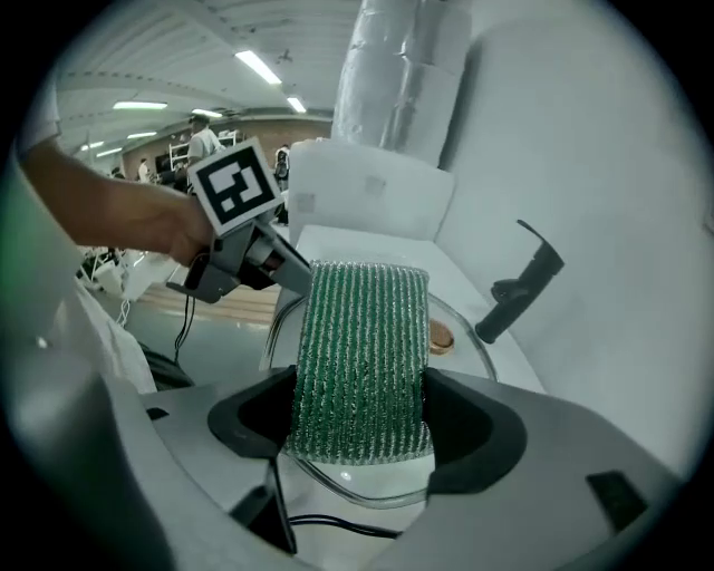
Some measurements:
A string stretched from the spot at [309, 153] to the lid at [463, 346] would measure 0.573 metres.
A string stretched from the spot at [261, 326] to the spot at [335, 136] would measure 1.085 metres.
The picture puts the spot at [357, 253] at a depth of 0.399 metres.
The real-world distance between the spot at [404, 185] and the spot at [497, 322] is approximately 0.439 metres.
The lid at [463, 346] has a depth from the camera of 0.250 metres.
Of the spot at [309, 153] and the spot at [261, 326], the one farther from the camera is the spot at [261, 326].
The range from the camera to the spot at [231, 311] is 1.060 metres.
